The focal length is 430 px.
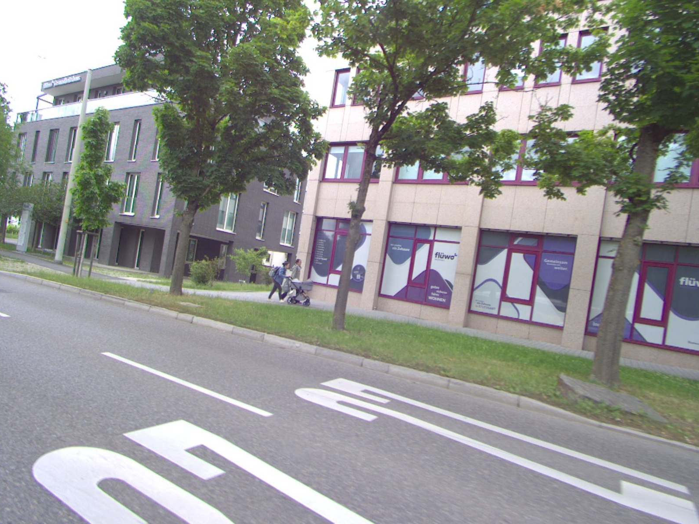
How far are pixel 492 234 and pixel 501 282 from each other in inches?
67.8

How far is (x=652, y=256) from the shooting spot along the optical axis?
43.8ft

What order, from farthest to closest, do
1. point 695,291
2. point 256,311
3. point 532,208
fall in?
1. point 532,208
2. point 695,291
3. point 256,311

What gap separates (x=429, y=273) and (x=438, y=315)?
5.28ft

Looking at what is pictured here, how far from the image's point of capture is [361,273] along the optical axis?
60.8ft

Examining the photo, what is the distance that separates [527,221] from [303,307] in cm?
817

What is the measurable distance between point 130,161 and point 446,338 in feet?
84.7

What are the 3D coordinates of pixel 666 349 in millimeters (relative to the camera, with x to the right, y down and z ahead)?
(9241, 2487, 12937)

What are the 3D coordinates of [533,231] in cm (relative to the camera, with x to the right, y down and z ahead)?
(622, -99, 1493)

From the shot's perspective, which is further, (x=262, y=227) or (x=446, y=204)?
(x=262, y=227)

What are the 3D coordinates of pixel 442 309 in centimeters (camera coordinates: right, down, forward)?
(352, 175, 1655)

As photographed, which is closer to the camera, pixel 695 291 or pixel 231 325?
pixel 231 325

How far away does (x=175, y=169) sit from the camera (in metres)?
12.5

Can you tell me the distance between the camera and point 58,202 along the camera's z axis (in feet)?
90.2

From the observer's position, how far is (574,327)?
13842mm

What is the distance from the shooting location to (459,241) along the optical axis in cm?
1650

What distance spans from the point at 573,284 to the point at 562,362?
215 inches

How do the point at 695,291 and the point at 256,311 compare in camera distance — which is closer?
the point at 256,311

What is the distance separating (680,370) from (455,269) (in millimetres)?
7151

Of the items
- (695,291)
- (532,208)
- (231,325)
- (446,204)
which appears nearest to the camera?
(231,325)

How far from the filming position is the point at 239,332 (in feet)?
28.7

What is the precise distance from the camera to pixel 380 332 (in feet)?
33.7

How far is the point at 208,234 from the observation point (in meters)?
27.5
